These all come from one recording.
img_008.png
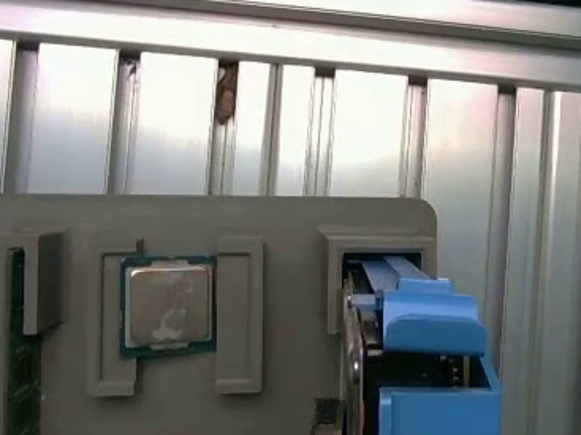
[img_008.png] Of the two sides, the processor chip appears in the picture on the left.
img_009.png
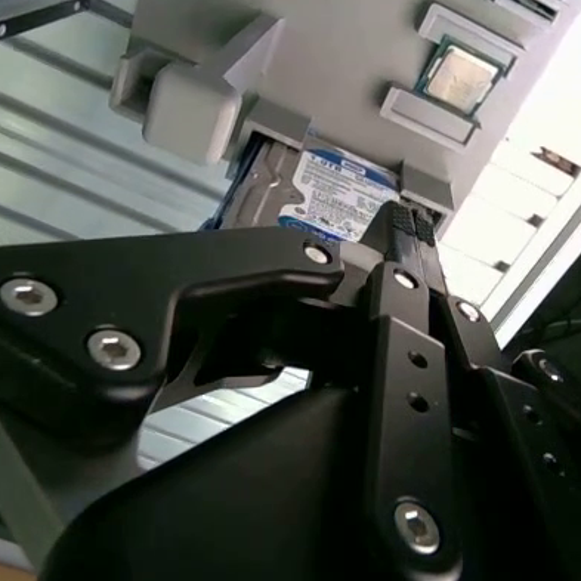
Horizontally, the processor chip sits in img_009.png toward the right.
